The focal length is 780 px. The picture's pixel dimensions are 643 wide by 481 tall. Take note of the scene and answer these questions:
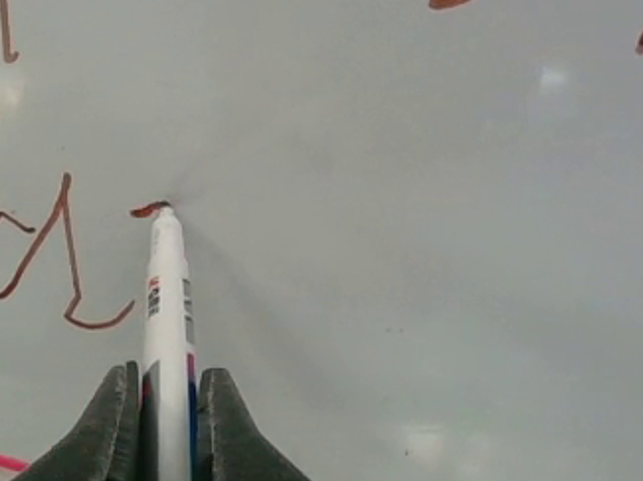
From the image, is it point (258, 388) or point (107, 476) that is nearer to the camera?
point (107, 476)

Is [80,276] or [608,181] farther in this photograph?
[80,276]

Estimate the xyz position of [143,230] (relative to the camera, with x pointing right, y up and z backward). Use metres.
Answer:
(-0.050, 0.003, -0.216)

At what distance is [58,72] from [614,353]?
159mm

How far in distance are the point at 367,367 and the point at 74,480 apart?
0.467 feet

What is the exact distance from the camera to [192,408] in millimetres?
128

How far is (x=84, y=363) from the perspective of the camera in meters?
0.246

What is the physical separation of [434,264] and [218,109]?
0.067 metres

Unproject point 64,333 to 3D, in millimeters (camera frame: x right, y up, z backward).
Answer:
(-83, -30, -241)

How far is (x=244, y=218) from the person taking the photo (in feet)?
0.680

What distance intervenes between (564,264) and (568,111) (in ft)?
0.126

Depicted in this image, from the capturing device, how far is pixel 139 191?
209mm

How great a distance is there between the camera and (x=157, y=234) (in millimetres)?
189

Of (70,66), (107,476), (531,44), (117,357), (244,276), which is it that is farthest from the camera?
(117,357)

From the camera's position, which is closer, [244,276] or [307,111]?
[307,111]

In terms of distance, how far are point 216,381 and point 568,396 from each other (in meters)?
0.116

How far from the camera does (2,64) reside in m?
0.198

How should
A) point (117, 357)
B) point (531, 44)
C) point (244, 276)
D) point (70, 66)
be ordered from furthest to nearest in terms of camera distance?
point (117, 357) > point (244, 276) > point (70, 66) > point (531, 44)

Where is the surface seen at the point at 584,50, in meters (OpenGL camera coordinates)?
(0.053, 0.039, -0.171)

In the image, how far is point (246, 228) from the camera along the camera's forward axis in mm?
208

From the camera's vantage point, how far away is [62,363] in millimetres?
249

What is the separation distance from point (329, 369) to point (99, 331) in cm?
7.4

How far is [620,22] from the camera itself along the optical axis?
0.167 metres
